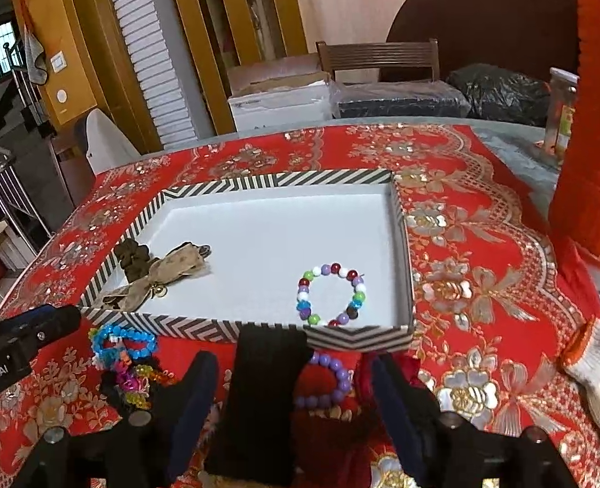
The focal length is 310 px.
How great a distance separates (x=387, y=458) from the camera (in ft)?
0.51

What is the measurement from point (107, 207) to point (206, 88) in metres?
0.75

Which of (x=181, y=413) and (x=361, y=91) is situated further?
(x=361, y=91)

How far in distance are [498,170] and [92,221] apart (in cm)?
71.8

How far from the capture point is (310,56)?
91.1 centimetres

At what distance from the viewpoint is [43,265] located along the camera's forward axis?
16.97 inches

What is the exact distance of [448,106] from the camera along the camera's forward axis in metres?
0.62

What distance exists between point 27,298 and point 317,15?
1.23 meters

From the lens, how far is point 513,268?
0.26m

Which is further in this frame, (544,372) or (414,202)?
(414,202)

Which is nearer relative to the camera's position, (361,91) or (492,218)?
(492,218)

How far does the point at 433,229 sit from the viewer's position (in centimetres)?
31.9

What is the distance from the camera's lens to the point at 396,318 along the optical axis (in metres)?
0.24

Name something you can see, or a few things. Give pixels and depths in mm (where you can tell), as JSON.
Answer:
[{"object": "black band", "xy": [260, 402]}, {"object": "striped tray", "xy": [255, 180], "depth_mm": 398}, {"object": "tan bow", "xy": [153, 270], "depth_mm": 301}, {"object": "purple bead bracelet", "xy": [331, 381]}, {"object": "multicoloured bead bracelet", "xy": [331, 294]}]

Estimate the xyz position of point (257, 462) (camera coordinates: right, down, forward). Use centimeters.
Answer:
(-2.5, 12.8, 14.8)

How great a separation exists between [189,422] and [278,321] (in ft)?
0.59

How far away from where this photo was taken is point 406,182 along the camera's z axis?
0.40 m

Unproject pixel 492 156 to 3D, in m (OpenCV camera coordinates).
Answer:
(0.317, -0.154, 0.429)
